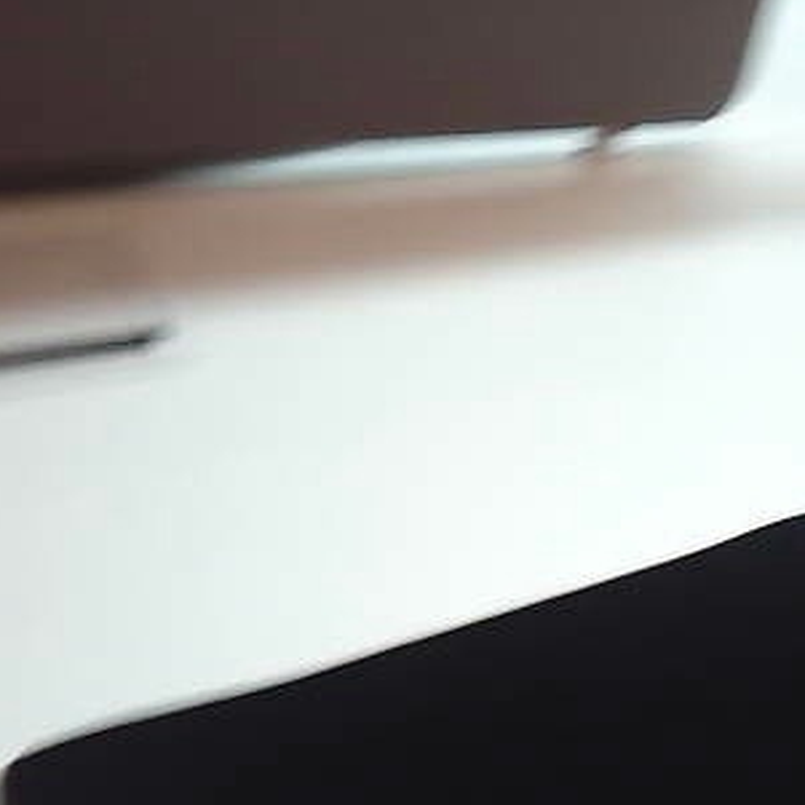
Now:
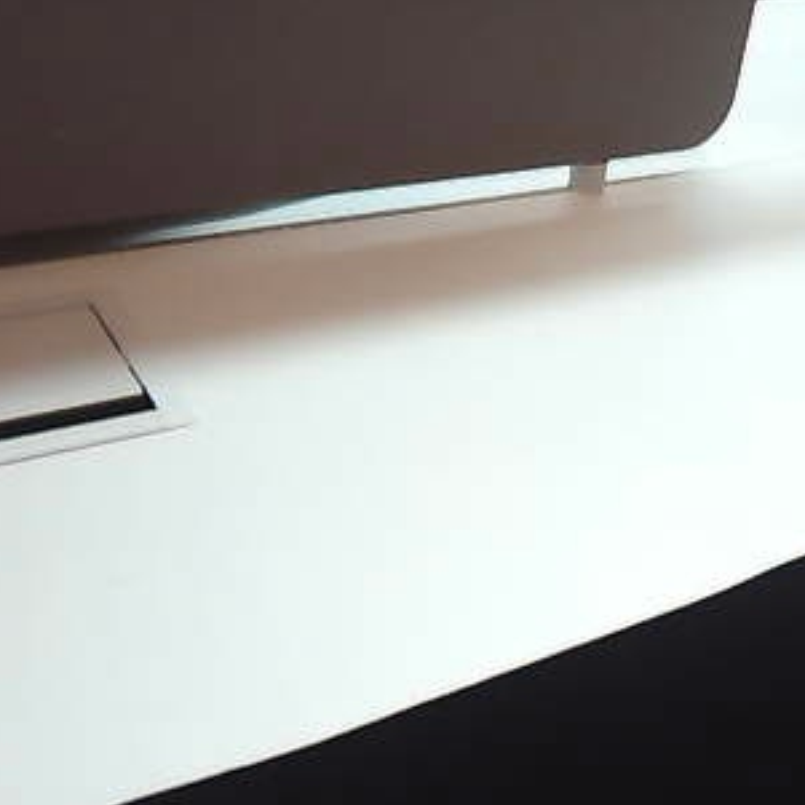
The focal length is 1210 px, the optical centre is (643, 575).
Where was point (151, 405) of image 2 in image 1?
[162, 342]
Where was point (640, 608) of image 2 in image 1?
[626, 556]
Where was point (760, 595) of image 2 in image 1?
[743, 550]
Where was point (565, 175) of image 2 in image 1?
[576, 142]
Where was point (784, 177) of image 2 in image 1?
[793, 157]
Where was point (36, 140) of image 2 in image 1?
[62, 80]
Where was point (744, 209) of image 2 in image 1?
[752, 186]
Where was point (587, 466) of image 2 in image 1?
[582, 421]
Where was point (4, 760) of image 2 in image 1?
[7, 663]
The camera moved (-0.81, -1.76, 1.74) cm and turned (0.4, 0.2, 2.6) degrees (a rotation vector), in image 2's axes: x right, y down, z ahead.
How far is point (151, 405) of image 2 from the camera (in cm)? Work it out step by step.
In image 1: (162, 342)
Lens distortion: small
Without the rotation = (162, 342) rotated by (-0.4, -0.2, -2.6) degrees = (148, 373)
Parallax in y = 373 − 405 = -32 px
Pixels from centre = 373 − 575 = -202 px
Depth = (focal length × move down − pixels from centre × move ahead) ÷ parallax = (1210 × (-1.76) − (-202) × 1.74) ÷ (-32) = (-2129.6 − (-351.48)) ÷ (-32) = -1778.12 ÷ (-32) = 55.6 cm
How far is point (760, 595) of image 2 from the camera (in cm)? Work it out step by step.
In image 1: (743, 550)
Lens distortion: small
Without the rotation = (743, 550) rotated by (-0.4, -0.2, -2.6) degrees = (738, 554)
Parallax in y = 554 − 595 = -41 px
Pixels from centre = 554 − 575 = -21 px
Depth = (focal length × move down − pixels from centre × move ahead) ÷ parallax = (1210 × (-1.76) − (-21) × 1.74) ÷ (-41) = (-2129.6 − (-36.54)) ÷ (-41) = -2093.06 ÷ (-41) = 51.1 cm
